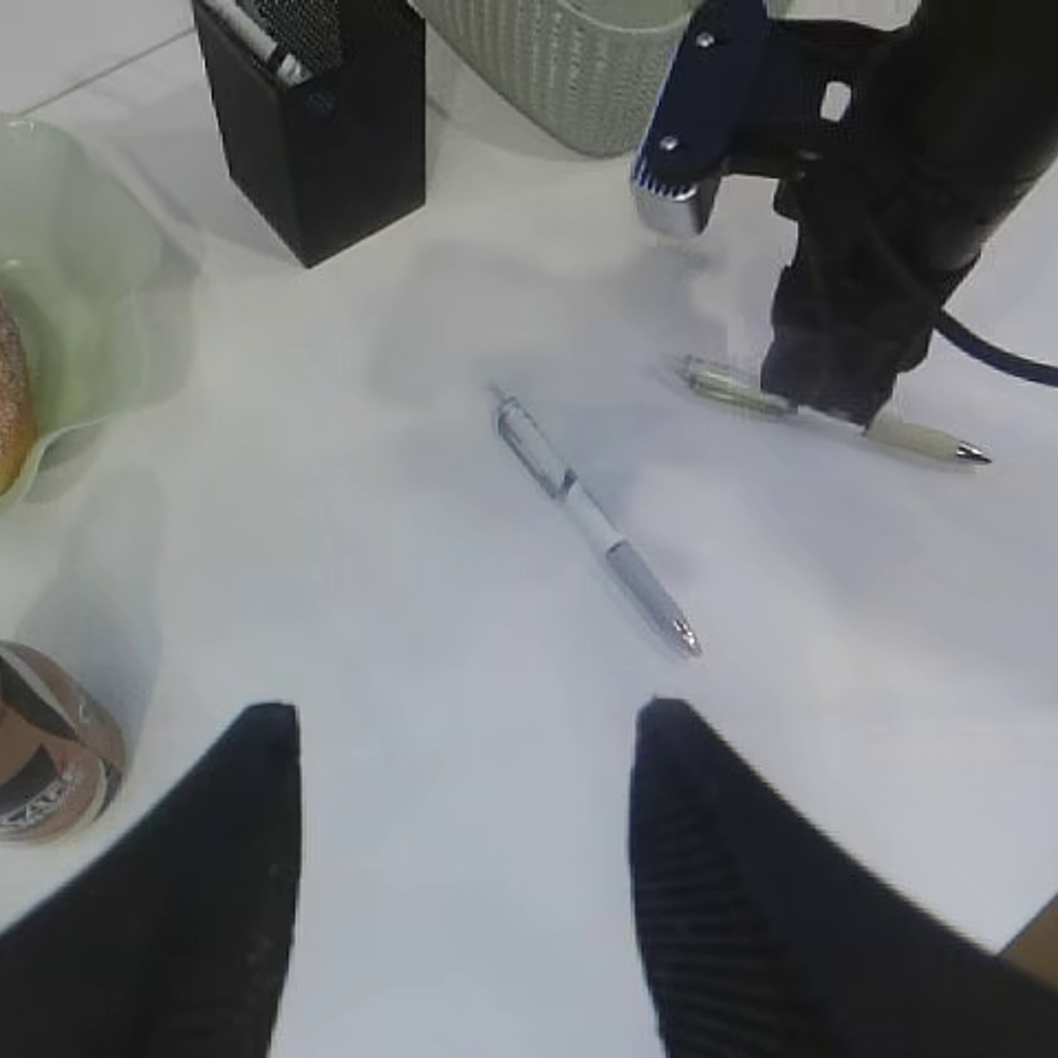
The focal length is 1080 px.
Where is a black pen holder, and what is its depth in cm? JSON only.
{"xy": [325, 153], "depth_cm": 47.1}
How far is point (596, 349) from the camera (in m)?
0.51
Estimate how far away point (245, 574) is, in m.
0.46
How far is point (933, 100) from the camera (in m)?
0.28
